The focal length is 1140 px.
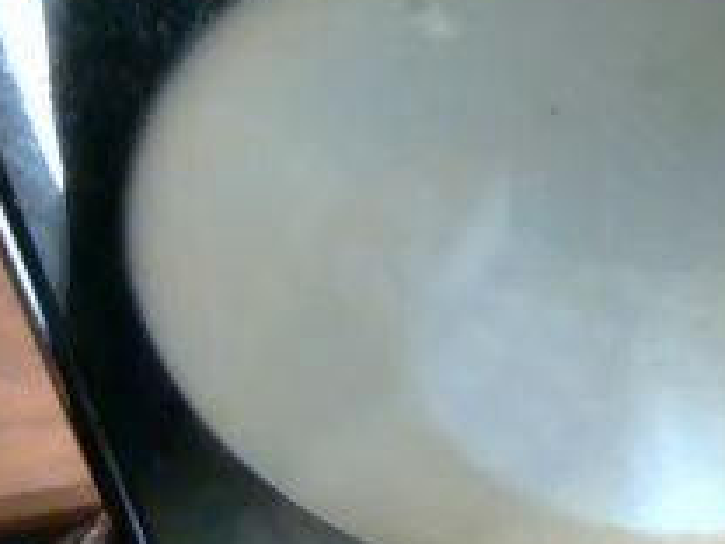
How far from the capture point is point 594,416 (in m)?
0.082

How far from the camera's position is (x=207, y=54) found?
0.237 feet

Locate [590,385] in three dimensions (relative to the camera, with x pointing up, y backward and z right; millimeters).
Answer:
(-8, -80, 16)

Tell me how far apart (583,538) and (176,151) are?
43mm

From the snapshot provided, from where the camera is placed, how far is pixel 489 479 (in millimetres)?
87

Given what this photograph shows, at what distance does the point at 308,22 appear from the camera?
0.228ft

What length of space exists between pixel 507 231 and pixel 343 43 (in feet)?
0.053

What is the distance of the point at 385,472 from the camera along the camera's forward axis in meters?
0.088

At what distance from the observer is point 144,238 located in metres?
0.081

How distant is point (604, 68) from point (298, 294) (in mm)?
27

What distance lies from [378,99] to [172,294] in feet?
0.071

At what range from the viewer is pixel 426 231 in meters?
0.076

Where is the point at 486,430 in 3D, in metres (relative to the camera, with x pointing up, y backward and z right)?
(-0.012, -0.084, 0.009)

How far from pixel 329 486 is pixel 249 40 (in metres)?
0.036

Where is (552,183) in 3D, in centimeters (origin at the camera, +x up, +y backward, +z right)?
(0.6, -7.2, 1.2)

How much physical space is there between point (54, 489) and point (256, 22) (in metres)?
0.327

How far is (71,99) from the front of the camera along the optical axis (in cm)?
7.6

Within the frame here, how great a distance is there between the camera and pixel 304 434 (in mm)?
88
